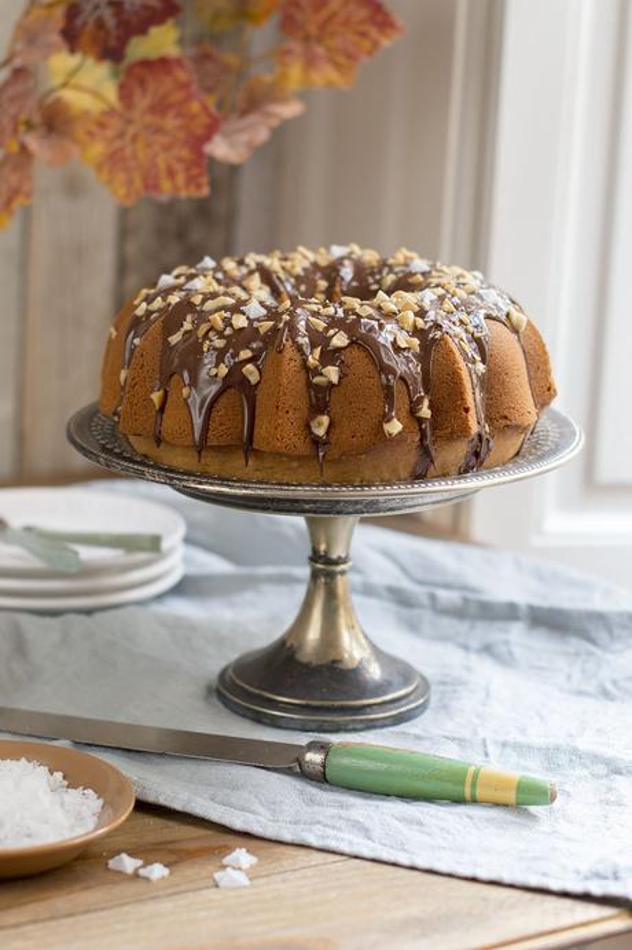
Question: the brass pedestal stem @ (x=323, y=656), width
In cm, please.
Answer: Something like 11.2 cm.

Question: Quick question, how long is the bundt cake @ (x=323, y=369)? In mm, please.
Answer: around 236 mm

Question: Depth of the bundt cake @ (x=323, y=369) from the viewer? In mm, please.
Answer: Close to 1130 mm.

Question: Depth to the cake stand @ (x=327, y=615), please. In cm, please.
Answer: Its depth is about 125.5 cm.

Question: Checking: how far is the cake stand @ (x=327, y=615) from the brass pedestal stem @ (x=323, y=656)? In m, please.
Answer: I'd say 0.026 m.

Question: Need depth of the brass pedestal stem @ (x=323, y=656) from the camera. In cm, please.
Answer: Approximately 124.3 cm.

